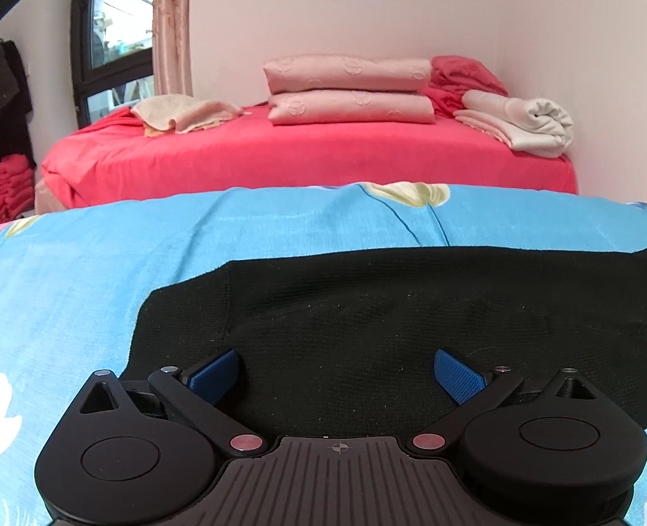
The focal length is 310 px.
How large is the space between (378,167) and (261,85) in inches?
34.18

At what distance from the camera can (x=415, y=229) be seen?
0.888 feet

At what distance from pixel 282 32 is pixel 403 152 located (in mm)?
920

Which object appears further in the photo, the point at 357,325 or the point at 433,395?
the point at 357,325

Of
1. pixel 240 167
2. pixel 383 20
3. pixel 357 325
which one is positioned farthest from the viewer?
pixel 383 20

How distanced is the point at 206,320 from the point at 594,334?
0.257 meters

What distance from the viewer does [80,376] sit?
0.151 m

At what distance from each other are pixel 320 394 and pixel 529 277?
172 millimetres

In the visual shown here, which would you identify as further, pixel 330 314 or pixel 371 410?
pixel 330 314

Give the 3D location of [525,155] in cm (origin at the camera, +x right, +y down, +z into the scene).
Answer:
(59.1, -32.5, 72.5)

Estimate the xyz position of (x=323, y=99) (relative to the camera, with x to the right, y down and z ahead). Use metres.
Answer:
(-0.004, -0.455, 0.775)

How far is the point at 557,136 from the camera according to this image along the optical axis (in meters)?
0.668

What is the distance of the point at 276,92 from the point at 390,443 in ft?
3.062

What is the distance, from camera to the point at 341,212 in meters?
0.300

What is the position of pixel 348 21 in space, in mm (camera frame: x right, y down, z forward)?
(97, -1083, 1066)

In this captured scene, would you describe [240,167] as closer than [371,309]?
No

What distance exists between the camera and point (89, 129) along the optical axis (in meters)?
0.858

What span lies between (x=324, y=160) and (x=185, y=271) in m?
0.581

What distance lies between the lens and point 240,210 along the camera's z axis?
0.313 m

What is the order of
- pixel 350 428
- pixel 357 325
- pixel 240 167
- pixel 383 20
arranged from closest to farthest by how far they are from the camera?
pixel 350 428, pixel 357 325, pixel 240 167, pixel 383 20

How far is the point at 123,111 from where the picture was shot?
91.9 centimetres

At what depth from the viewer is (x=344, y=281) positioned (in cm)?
19.5

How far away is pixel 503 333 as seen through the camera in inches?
6.03
